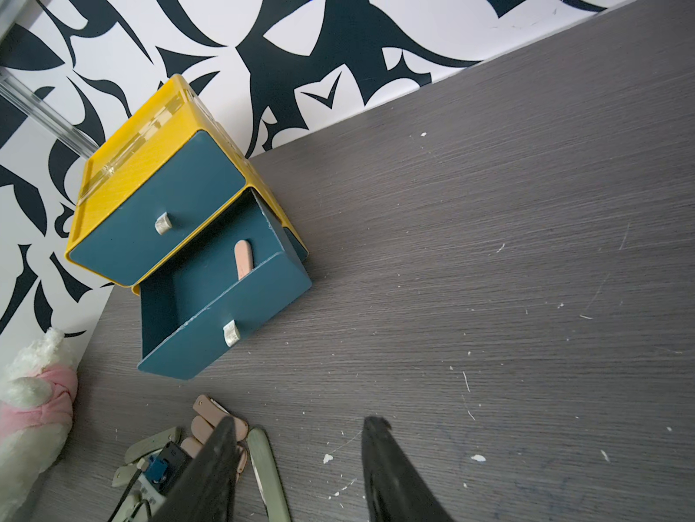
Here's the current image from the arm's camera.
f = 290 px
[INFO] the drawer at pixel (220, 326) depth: 10.9in
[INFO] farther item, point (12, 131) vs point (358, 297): point (12, 131)
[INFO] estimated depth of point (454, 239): 14.2in
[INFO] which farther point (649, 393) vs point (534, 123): point (534, 123)
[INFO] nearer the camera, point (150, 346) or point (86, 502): point (150, 346)
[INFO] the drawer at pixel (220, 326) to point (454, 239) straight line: 10.9in
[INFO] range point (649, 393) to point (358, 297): 9.6in
